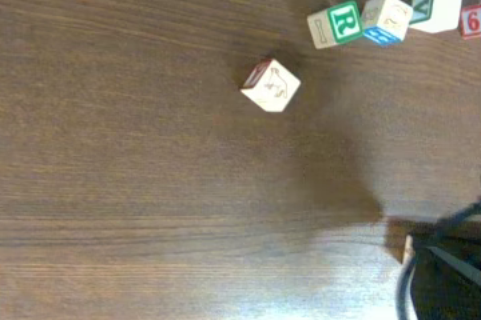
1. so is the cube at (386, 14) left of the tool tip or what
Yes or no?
No.
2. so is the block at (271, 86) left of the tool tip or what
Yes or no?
No.
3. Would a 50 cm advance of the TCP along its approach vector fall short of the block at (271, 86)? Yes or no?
No.
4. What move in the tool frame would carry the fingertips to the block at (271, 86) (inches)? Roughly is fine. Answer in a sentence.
In the tool frame, the offset from the fingertips to the block at (271, 86) is 2 in right, 2 in down and 10 in forward.
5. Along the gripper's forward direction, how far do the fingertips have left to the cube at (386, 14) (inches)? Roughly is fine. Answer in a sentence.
The cube at (386, 14) lies ahead of the gripper tips, along the gripper axis, by 12 in.
